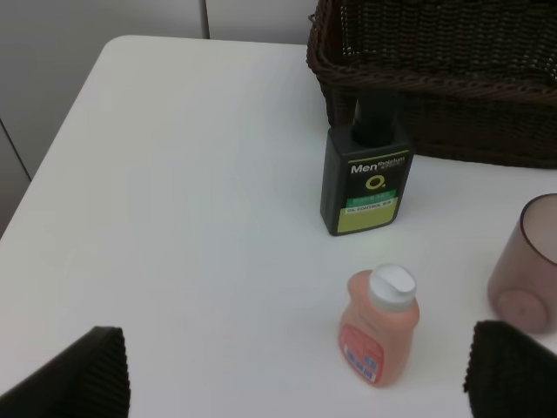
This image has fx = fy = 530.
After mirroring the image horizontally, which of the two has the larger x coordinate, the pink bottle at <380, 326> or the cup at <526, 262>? the pink bottle
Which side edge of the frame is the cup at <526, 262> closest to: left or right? right
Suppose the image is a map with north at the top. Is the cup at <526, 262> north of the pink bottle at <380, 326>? yes
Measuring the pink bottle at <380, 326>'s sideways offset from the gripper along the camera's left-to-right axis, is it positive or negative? positive
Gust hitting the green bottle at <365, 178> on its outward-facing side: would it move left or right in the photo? left
